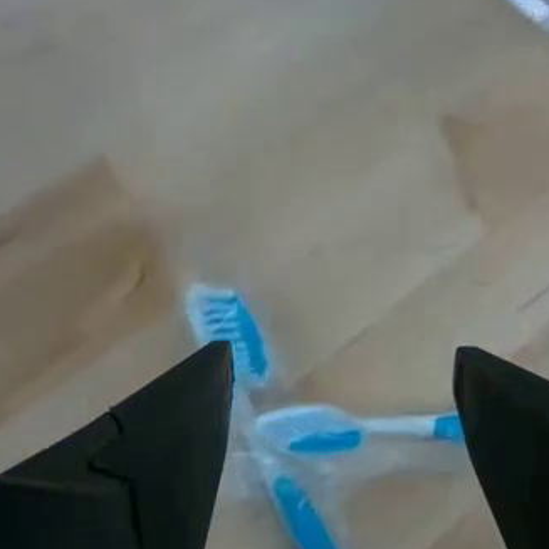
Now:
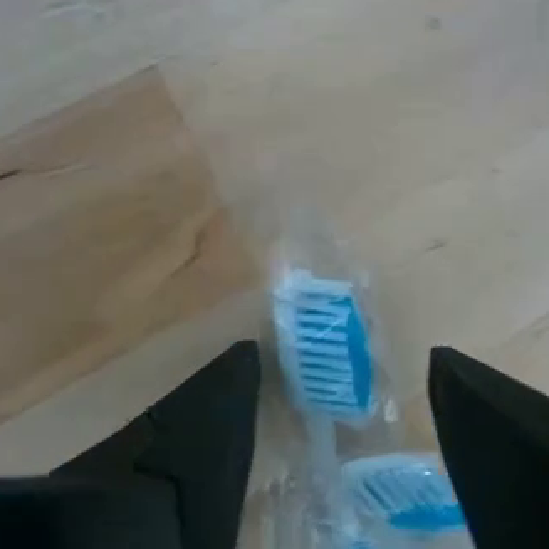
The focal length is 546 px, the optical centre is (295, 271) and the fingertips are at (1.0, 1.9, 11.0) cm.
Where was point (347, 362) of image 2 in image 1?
[242, 343]
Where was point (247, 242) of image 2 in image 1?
[174, 268]
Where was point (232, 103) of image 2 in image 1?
[157, 173]
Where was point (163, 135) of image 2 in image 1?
[111, 202]
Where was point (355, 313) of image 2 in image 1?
[243, 308]
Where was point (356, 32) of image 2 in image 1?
[240, 113]
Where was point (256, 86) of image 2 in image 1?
[173, 158]
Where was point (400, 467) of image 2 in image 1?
[302, 412]
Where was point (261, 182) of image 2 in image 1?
[180, 225]
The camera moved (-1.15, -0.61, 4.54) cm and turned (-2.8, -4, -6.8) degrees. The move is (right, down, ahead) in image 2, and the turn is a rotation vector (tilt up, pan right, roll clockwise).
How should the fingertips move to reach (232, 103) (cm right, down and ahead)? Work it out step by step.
Match in image 1: (157, 173)
Lens distortion: small
Corrected for the turn = (157, 173) rotated by (2.8, 4, 6.8) degrees = (210, 133)
Disparity in y = 133 − 103 = 30 px
Pixels from centre = 133 − 271 = -138 px
Depth = (focal length × move down − pixels from centre × move ahead) ÷ disparity = (546 × (-0.61) − (-138) × 4.54) ÷ 30 = (-333.06 − (-626.52)) ÷ 30 = 293.46 ÷ 30 = 9.8 cm
Right of the camera = (x − centre x) × depth ÷ focal length = (232 − 295) × 9.8 ÷ 546 = -1.1 cm
Down from the camera = (y − centre y) × depth ÷ focal length = (103 − 271) × 9.8 ÷ 546 = -3.0 cm
Offset = (right, down, depth) − fingertips = (-1.1, -3.0, 9.8) − (1.0, 1.9, 11.0) = (-2.1, -4.9, -1.2) cm
Between the fingers? no
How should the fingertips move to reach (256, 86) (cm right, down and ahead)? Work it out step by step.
Match in image 1: (173, 158)
Lens distortion: small
Corrected for the turn = (173, 158) rotated by (2.8, 4, 6.8) degrees = (227, 120)
Disparity in y = 120 − 86 = 34 px
Pixels from centre = 120 − 271 = -151 px
Depth = (focal length × move down − pixels from centre × move ahead) ÷ disparity = (546 × (-0.61) − (-151) × 4.54) ÷ 34 = (-333.06 − (-685.54)) ÷ 34 = 352.48 ÷ 34 = 10.4 cm
Right of the camera = (x − centre x) × depth ÷ focal length = (256 − 295) × 10.4 ÷ 546 = -0.7 cm
Down from the camera = (y − centre y) × depth ÷ focal length = (86 − 271) × 10.4 ÷ 546 = -3.5 cm
Offset = (right, down, depth) − fingertips = (-0.7, -3.5, 10.4) − (1.0, 1.9, 11.0) = (-1.7, -5.4, -0.6) cm
Between the fingers? no
